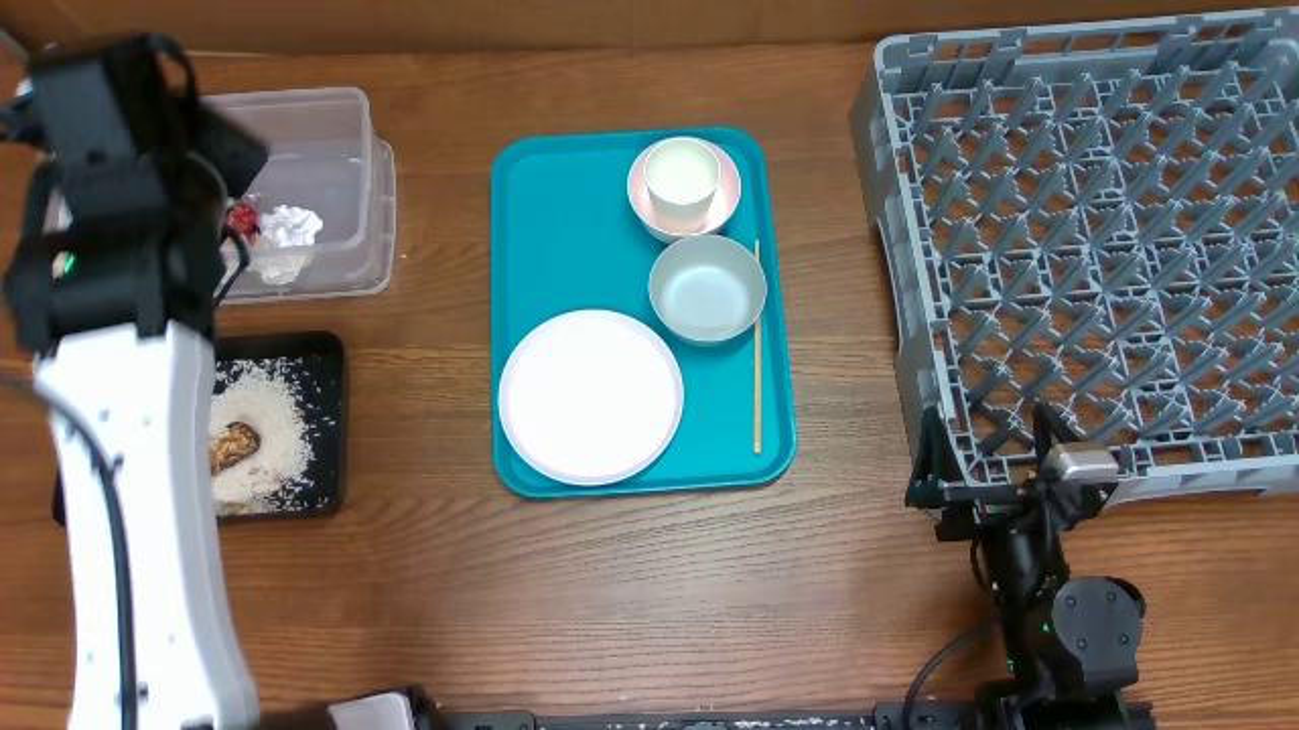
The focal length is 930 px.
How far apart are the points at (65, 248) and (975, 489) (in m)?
0.59
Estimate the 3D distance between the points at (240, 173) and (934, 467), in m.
0.53
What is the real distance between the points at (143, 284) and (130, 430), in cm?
6.7
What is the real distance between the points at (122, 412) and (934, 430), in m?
0.55
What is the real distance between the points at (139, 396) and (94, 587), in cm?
8.3
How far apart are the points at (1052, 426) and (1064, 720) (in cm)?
22.4
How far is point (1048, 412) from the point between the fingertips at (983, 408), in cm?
5.0
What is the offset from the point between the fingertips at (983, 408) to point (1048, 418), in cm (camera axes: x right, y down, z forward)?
5.0, 0.8, -0.7
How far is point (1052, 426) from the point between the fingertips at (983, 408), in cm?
5.4
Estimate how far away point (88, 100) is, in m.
0.44
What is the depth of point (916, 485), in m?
0.74
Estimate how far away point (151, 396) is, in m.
0.41
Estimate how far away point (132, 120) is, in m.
0.46
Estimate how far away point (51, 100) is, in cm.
43.9
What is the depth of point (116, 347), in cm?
41.7
